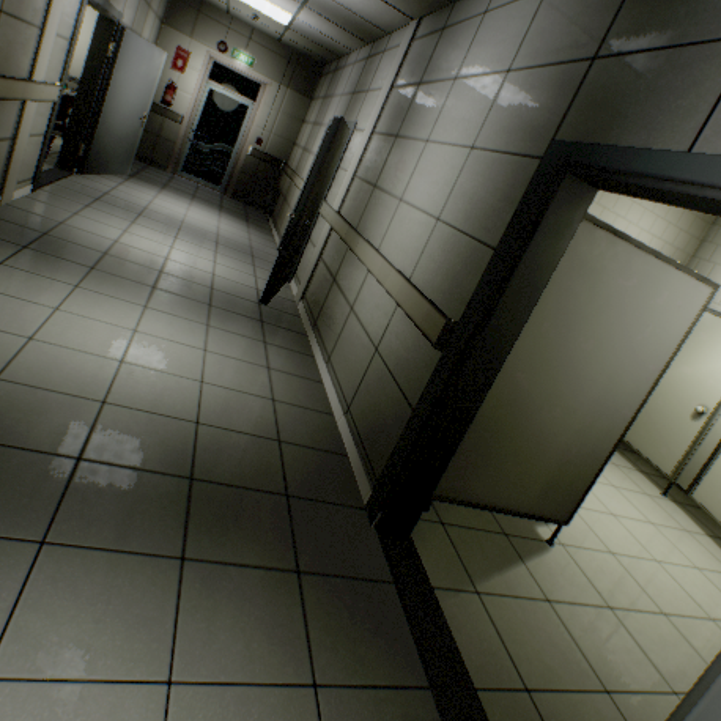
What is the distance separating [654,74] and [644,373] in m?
1.76

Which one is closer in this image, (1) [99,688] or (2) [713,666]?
(2) [713,666]

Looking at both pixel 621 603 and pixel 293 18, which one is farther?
pixel 293 18

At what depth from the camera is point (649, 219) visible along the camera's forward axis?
21.3 feet

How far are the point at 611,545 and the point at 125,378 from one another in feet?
11.8

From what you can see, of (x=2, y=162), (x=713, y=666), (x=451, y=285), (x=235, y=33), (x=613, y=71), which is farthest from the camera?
(x=235, y=33)

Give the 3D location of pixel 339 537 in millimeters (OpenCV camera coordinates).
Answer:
(-98, 885, 2662)

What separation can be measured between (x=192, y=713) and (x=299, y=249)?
5.29 m

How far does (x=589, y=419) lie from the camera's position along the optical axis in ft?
9.94

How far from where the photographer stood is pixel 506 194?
2539mm

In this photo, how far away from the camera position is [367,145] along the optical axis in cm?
523

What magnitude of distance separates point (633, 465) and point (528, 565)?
11.4 ft

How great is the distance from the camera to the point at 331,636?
2.13 meters

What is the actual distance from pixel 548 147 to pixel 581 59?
0.47 meters

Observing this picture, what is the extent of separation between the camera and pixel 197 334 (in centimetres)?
409

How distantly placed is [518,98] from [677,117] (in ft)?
3.98

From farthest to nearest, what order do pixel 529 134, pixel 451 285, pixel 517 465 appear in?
pixel 517 465
pixel 451 285
pixel 529 134

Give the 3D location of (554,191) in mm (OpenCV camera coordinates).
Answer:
(884, -772, 2173)

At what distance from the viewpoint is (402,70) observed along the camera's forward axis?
16.1 feet

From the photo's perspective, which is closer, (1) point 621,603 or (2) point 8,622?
(2) point 8,622

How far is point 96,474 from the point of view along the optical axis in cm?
238

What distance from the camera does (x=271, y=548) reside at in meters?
2.41

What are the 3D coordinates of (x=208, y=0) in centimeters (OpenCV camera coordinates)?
(-279, -667, 894)
